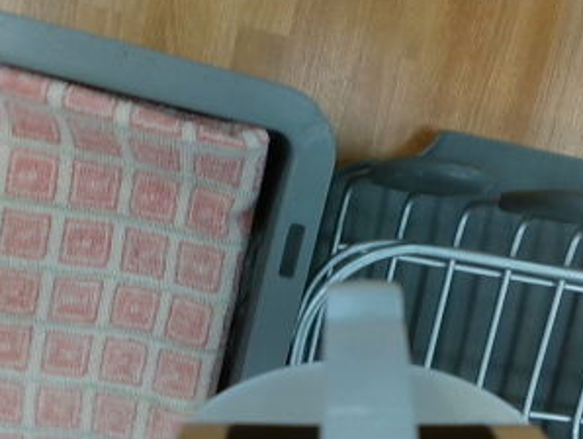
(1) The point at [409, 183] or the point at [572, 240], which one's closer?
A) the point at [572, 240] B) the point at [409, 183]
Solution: B)
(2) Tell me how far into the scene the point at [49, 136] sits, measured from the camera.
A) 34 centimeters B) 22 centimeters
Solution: B)
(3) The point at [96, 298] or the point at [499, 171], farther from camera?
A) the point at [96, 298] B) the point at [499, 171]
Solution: B)
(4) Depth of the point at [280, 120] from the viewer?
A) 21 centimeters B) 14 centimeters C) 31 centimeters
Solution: A)
